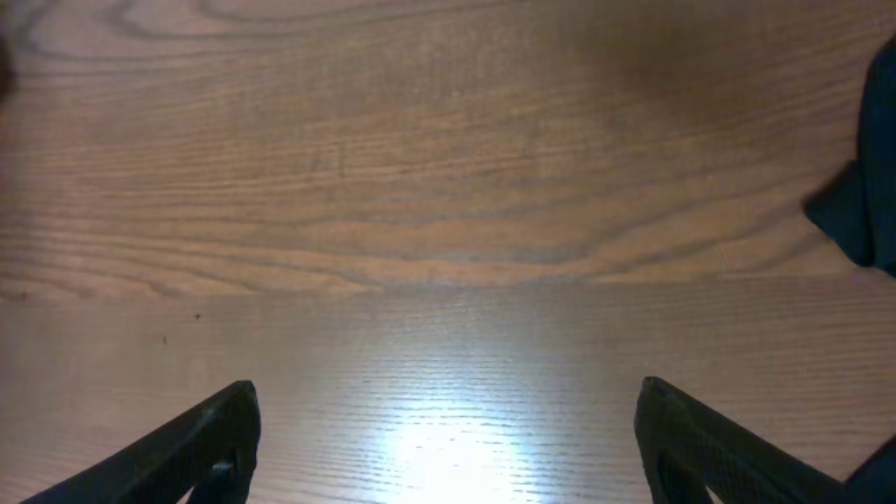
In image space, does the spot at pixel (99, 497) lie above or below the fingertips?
below
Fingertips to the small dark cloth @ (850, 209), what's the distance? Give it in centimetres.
27.7 cm
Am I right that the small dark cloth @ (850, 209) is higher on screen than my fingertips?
yes
